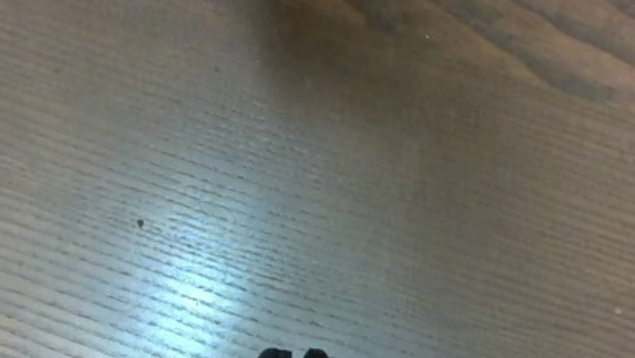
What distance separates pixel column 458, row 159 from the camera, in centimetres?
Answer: 21.7 cm.
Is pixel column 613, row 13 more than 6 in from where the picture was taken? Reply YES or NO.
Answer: YES.
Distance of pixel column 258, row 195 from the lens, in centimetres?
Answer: 21.4 cm.
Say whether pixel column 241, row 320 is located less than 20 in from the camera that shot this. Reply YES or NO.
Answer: YES.
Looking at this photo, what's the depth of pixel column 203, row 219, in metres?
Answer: 0.214 m.
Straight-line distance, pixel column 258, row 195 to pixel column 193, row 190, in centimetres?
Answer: 2.7 cm.
